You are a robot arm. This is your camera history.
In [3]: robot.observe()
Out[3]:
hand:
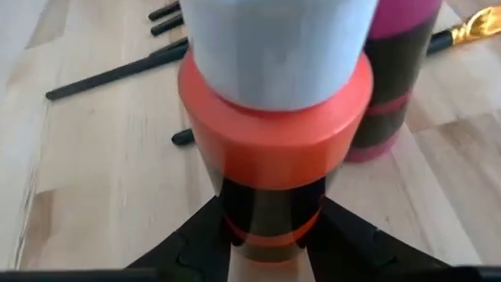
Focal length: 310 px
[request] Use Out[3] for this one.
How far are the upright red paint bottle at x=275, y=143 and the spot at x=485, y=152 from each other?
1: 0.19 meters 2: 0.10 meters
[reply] 2
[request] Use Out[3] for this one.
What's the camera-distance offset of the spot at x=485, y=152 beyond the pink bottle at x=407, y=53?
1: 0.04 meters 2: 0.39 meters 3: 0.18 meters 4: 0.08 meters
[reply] 1
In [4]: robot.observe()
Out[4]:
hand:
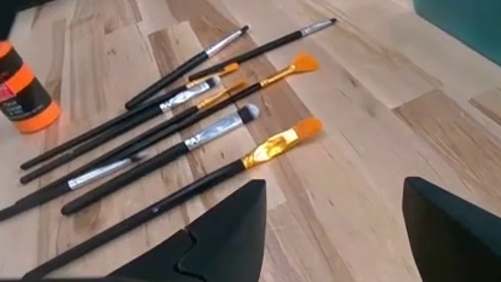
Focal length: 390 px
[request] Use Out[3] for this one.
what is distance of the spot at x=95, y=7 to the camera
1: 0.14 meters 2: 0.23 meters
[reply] 2
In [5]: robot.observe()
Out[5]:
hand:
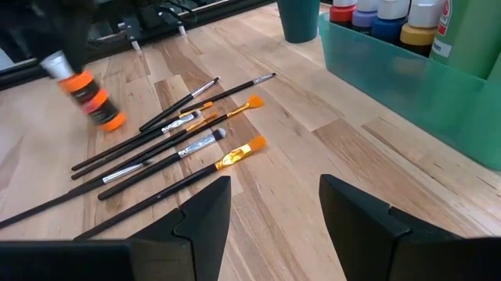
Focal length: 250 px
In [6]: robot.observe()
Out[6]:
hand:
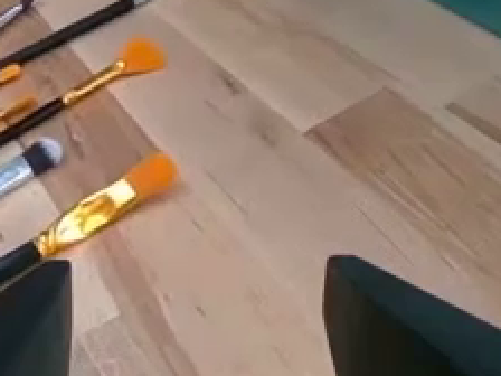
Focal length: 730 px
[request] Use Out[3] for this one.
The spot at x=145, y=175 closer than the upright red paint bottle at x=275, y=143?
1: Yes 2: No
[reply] 2
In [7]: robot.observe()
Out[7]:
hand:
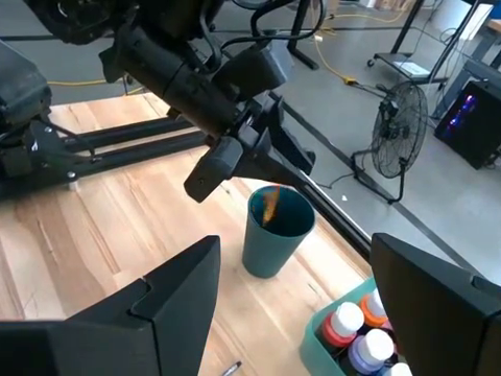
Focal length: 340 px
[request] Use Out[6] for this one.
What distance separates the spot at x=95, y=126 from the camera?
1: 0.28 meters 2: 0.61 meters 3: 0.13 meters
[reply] 1
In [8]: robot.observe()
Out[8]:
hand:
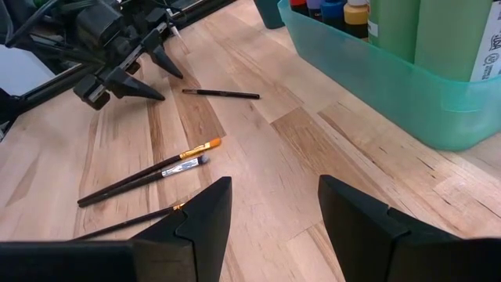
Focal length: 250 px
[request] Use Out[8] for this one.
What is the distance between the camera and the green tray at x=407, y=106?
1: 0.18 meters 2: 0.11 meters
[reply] 1
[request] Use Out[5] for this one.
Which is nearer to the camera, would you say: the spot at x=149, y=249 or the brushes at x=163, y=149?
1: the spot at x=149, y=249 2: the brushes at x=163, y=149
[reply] 1
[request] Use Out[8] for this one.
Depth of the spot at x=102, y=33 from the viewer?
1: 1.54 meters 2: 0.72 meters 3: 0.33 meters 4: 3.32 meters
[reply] 3
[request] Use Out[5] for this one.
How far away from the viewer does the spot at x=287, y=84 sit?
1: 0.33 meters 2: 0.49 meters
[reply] 1
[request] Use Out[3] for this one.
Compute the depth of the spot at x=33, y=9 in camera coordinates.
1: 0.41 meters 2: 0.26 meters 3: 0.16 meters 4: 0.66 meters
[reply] 2
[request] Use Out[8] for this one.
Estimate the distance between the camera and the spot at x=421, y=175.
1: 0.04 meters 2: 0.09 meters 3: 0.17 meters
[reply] 3
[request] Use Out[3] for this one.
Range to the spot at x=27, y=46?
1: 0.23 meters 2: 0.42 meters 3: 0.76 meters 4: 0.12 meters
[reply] 1
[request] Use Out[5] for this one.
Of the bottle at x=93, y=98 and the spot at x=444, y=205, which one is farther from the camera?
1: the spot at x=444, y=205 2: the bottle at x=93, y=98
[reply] 2
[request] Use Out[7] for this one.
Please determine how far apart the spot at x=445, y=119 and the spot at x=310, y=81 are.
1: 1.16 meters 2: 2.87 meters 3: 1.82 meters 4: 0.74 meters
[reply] 1
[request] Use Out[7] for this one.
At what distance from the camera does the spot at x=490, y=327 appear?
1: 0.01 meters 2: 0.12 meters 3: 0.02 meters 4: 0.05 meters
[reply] 4
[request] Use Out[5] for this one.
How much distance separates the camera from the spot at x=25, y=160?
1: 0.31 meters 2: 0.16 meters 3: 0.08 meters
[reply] 1
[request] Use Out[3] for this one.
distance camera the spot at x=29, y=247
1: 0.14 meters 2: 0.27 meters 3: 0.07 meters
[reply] 1
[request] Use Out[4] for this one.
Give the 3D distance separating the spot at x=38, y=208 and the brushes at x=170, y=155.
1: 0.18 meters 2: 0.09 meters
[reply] 2
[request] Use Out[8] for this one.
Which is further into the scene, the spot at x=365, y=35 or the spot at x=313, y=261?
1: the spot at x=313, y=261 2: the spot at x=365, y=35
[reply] 2
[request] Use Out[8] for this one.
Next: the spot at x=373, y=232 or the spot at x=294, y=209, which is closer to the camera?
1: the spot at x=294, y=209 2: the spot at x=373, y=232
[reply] 2
